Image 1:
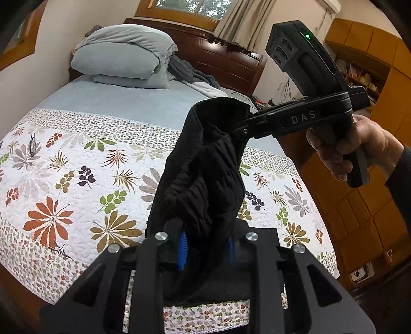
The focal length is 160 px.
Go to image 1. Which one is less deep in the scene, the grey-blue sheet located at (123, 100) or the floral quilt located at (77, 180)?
floral quilt
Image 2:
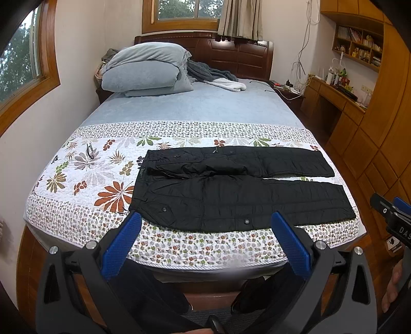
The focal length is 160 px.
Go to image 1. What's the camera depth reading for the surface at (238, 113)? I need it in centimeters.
14.7
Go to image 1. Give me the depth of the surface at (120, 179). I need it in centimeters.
46.2
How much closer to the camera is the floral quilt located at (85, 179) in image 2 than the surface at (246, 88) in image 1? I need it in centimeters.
121.8
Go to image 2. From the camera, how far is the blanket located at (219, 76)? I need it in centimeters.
144.1
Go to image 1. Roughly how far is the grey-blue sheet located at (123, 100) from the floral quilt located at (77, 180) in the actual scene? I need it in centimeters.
62.0
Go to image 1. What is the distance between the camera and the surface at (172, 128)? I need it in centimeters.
75.3
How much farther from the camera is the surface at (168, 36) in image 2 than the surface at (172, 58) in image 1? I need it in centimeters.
25.5
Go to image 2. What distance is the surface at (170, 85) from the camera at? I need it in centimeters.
117.9
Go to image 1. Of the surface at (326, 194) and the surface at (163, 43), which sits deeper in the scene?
surface at (326, 194)
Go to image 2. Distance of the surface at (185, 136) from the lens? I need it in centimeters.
85.0
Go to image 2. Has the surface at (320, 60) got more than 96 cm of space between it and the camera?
yes
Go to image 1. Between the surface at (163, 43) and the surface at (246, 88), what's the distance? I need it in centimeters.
123.8
